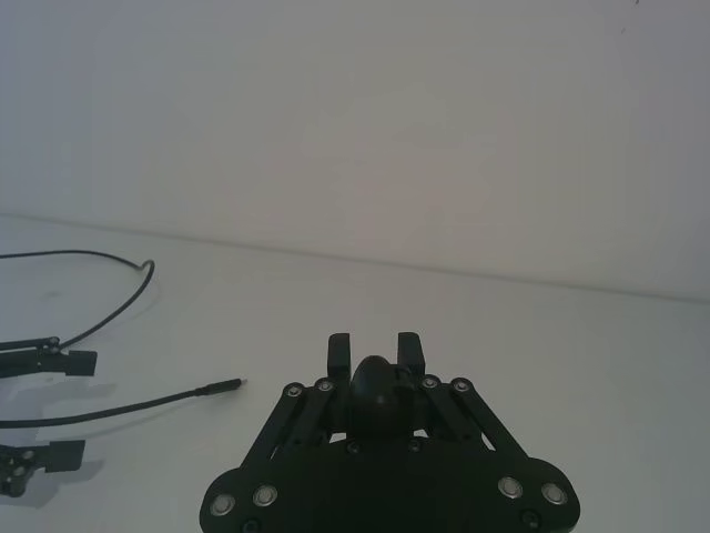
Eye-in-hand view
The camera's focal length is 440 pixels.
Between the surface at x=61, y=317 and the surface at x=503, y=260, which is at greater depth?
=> The surface at x=503, y=260
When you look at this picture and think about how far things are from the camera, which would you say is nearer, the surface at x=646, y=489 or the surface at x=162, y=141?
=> The surface at x=646, y=489
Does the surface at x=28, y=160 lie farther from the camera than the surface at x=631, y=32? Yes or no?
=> Yes
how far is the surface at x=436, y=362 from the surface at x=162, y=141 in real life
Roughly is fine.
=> 483mm
